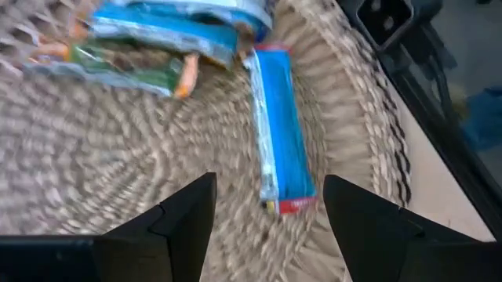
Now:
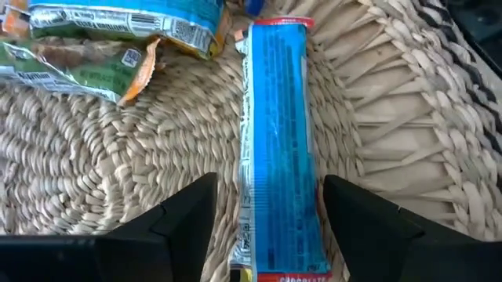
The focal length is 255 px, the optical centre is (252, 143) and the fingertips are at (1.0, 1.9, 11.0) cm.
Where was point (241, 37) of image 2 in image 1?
[245, 57]
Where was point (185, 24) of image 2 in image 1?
[217, 45]
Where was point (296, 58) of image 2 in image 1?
[287, 73]
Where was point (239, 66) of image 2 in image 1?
[248, 76]
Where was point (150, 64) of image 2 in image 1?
[191, 71]
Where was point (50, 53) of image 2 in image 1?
[117, 58]
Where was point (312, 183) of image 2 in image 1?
[305, 153]
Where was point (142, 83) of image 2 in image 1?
[188, 84]
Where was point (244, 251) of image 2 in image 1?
[268, 190]
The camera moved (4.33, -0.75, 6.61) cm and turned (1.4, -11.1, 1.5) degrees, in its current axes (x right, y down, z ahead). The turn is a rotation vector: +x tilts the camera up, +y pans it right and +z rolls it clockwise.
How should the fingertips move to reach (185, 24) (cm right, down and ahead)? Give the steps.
Match in image 1: (217, 45)
Lens distortion: small
Corrected for the turn = (217, 45) rotated by (-1.4, 11.1, -1.5) degrees = (264, 53)
Shift in x = 264 − 185 = 79 px
Pixels from centre = 264 − 252 = 12 px
Depth = (focal length × move right − pixels from centre × move ahead) ÷ shift = (255 × 4.33 − 12 × 6.61) ÷ 79 = (1104.15 − 79.32) ÷ 79 = 1024.83 ÷ 79 = 13.0 cm
Right of the camera = (x − centre x) × depth ÷ focal length = (185 − 252) × 13.0 ÷ 255 = -3.4 cm
Down from the camera = (y − centre y) × depth ÷ focal length = (24 − 143) × 13.0 ÷ 255 = -6.1 cm
From the fingertips = (right, down, depth) − fingertips = (-3.4, -6.1, 13.0) − (1.0, 1.9, 11.0) = (-4.4, -8.0, 2.0) cm
Between the fingers? no
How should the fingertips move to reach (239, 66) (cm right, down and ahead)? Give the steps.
Match in image 1: (248, 76)
Lens distortion: small
Corrected for the turn = (248, 76) rotated by (-1.4, 11.1, -1.5) degrees = (296, 81)
Shift in x = 296 − 239 = 57 px
Pixels from centre = 296 − 252 = 44 px
Depth = (focal length × move right − pixels from centre × move ahead) ÷ shift = (255 × 4.33 − 44 × 6.61) ÷ 57 = (1104.15 − 290.84) ÷ 57 = 813.31 ÷ 57 = 14.3 cm
Right of the camera = (x − centre x) × depth ÷ focal length = (239 − 252) × 14.3 ÷ 255 = -0.7 cm
Down from the camera = (y − centre y) × depth ÷ focal length = (66 − 143) × 14.3 ÷ 255 = -4.3 cm
From the fingertips = (right, down, depth) − fingertips = (-0.7, -4.3, 14.3) − (1.0, 1.9, 11.0) = (-1.7, -6.2, 3.3) cm
Between the fingers? no
